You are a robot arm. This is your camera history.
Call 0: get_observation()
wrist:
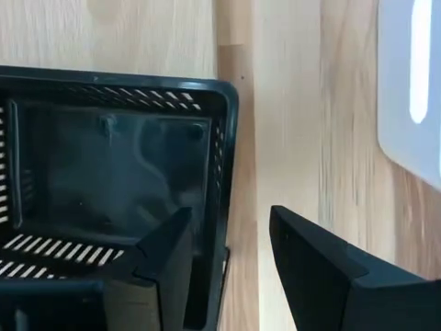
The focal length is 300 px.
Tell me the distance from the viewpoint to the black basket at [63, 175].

~0.209 m

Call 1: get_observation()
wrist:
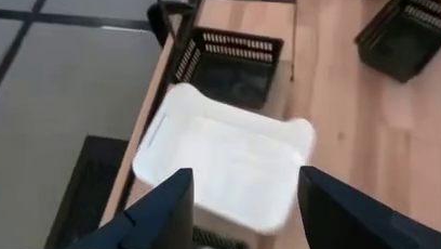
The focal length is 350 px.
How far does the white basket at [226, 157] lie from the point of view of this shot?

~0.479 m

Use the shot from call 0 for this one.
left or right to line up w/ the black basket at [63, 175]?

Left

